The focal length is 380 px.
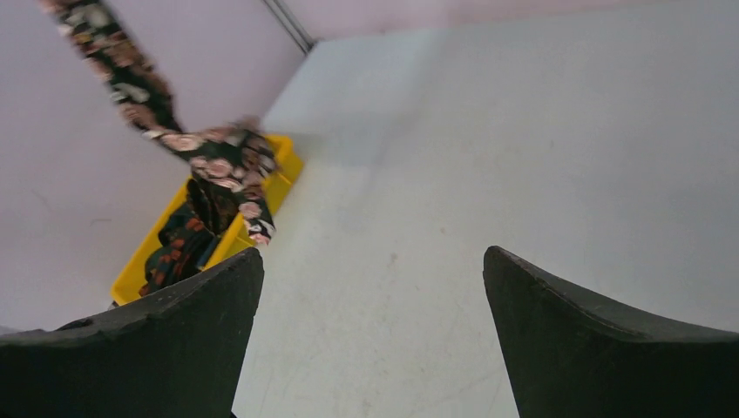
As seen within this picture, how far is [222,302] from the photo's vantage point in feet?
0.365

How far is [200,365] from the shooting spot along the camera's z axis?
0.319ft

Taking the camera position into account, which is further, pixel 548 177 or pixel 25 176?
pixel 25 176

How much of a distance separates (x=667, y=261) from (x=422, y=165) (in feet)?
0.983

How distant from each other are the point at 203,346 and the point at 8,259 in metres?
0.787

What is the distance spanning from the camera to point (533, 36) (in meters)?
0.555

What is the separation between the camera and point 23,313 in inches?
26.14

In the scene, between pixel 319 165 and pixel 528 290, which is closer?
pixel 528 290

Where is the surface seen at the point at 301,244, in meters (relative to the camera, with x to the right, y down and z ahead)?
(-0.110, 0.053, 0.575)

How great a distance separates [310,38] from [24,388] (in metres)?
1.003

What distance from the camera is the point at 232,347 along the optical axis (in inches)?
4.64

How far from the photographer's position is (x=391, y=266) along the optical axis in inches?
18.53

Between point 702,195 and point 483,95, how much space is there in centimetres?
29.1

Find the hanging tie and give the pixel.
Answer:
(218, 161)

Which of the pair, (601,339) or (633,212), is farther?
(633,212)

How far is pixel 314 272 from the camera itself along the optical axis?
1.744 feet

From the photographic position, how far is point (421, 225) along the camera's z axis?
1.573ft

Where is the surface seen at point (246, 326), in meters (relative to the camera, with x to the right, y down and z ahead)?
(-0.045, 0.041, 0.132)
